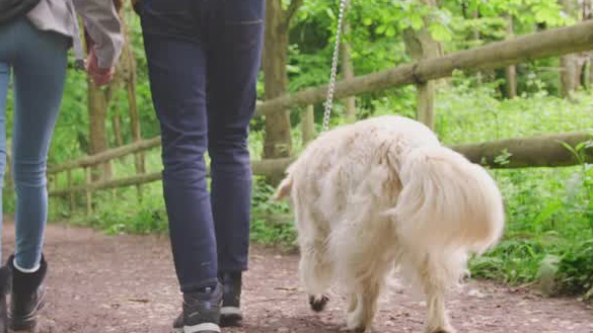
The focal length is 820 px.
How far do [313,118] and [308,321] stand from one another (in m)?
3.62

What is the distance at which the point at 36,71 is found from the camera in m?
3.11

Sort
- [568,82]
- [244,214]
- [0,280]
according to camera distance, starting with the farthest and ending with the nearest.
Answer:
[568,82]
[244,214]
[0,280]

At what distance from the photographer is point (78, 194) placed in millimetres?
14458

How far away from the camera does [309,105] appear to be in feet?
22.3

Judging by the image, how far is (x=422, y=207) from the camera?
2.85 metres

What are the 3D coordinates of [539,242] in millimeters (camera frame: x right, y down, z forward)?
(1223, 378, 4339)

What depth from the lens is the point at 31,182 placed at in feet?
11.0

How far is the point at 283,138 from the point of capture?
24.5ft

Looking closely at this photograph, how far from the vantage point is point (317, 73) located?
19.0 m

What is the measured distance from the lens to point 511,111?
797 centimetres

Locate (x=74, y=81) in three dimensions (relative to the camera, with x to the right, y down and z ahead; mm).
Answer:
(-4016, -1532, 14448)

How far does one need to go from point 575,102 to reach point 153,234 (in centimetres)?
558

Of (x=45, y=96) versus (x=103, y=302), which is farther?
(x=103, y=302)

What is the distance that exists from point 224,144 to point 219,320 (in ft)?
2.34

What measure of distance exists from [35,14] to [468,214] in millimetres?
1733

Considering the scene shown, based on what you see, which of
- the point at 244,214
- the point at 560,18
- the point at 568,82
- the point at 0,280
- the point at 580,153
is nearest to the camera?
the point at 0,280

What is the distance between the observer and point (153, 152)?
14202 mm

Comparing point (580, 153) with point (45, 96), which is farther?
point (580, 153)

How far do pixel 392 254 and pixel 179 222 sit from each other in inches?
32.3

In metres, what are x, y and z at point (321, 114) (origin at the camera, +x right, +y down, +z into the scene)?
(0.24, -0.52, 8.20)

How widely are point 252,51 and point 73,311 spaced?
1.74 meters

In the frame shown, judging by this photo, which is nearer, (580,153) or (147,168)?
(580,153)
